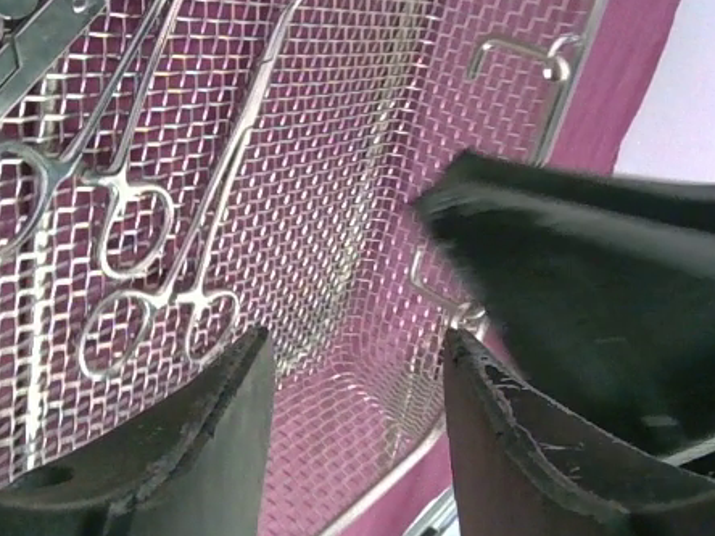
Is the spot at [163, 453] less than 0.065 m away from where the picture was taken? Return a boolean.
False
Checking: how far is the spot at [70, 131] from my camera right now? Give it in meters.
0.163 m
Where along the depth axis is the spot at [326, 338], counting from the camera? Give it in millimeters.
328 mm
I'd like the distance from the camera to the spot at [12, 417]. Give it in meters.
0.188 m
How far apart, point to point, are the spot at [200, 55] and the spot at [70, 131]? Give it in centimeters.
4.2 cm
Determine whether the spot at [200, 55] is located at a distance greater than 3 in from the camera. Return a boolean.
True
